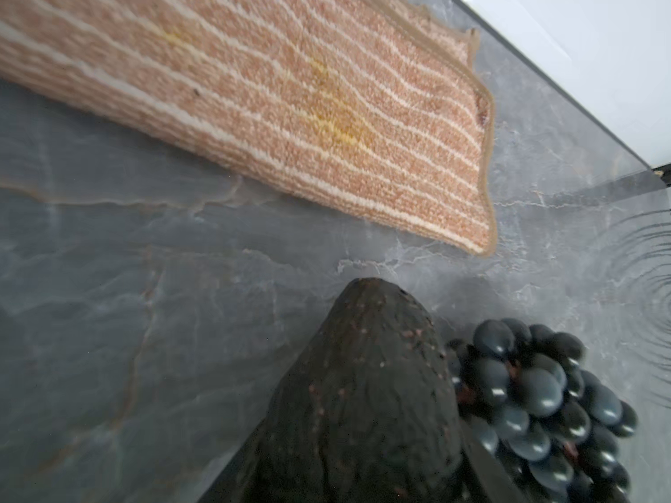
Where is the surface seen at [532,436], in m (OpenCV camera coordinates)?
(0.090, 0.079, 0.125)

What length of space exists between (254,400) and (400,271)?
83mm

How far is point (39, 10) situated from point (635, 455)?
1.499 ft

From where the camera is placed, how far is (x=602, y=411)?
13.6 centimetres

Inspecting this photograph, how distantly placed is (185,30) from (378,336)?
11.2 centimetres

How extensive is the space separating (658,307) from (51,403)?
0.544 m

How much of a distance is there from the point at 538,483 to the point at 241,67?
217mm

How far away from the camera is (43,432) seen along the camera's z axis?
0.271ft

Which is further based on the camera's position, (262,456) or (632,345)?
(632,345)

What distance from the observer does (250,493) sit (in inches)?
2.75

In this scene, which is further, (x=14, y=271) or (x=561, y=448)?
(x=561, y=448)

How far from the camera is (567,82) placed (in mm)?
315

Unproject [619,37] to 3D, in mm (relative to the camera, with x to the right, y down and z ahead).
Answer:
(272, -191, 267)

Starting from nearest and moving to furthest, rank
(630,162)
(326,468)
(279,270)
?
(326,468)
(279,270)
(630,162)

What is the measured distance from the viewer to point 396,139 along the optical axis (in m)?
0.149

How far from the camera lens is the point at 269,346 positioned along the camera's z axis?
11.2cm

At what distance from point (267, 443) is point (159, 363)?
47 mm

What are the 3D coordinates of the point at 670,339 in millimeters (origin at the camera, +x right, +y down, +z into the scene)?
(433, 106, 342)

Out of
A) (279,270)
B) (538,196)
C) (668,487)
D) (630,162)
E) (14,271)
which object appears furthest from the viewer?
(630,162)

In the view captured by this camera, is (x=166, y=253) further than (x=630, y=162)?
No

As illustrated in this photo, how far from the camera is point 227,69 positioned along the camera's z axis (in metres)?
0.112

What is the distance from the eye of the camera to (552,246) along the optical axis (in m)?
0.226

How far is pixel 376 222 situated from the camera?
14.4cm
